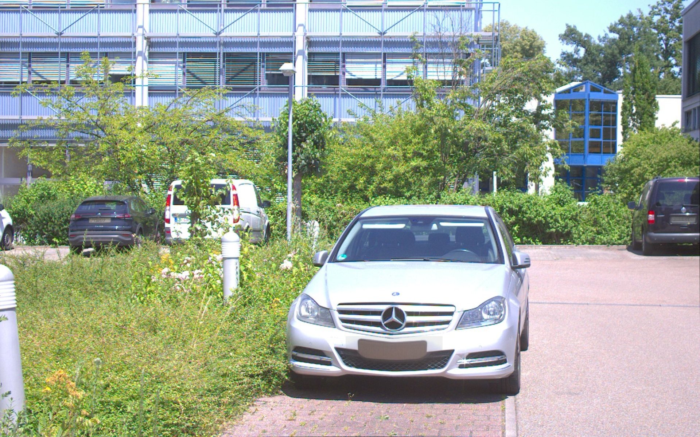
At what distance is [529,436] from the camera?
8.02 m

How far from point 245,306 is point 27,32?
125ft

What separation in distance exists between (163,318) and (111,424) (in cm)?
347

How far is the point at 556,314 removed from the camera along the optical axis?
1616cm

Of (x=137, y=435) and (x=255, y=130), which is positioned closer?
(x=137, y=435)

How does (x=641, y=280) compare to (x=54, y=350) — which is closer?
(x=54, y=350)

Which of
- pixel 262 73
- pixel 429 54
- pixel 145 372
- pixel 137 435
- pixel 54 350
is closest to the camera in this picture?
pixel 137 435

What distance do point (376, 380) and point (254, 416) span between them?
3.81 ft

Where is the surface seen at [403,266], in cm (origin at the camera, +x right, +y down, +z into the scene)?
(44, 41, 1003)

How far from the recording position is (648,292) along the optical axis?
2015 cm

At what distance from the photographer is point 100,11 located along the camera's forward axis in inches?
1851

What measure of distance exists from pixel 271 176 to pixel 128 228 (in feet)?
27.4

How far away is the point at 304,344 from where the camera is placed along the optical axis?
30.9ft

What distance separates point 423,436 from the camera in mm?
8015

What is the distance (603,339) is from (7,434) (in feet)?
29.8

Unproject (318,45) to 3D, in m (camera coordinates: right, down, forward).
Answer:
(-1.07, -6.11, 45.52)

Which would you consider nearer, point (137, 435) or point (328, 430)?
point (137, 435)

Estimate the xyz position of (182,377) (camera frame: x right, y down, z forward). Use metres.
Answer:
(-1.02, 1.00, 7.70)

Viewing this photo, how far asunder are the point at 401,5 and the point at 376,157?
1190cm

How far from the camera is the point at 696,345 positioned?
43.0 ft

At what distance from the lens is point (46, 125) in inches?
1509

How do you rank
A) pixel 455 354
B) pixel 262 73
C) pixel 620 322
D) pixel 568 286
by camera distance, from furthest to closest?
pixel 262 73 → pixel 568 286 → pixel 620 322 → pixel 455 354

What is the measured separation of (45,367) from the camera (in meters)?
7.41
